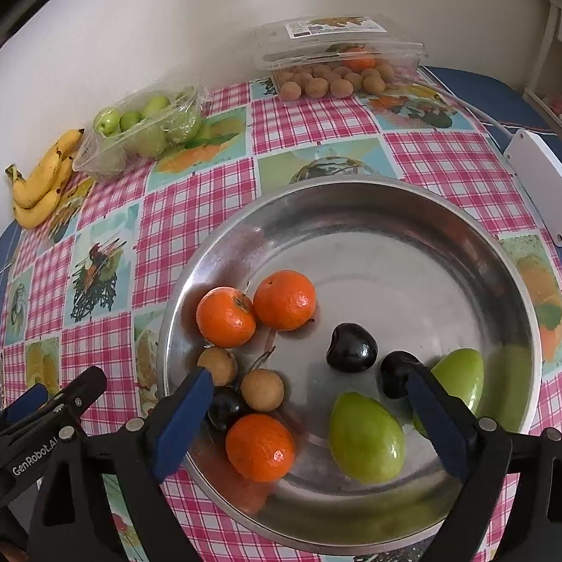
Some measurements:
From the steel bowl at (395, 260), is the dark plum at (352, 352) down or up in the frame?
Down.
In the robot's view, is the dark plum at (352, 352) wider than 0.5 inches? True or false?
True.
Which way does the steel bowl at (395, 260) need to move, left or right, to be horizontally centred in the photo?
Left.
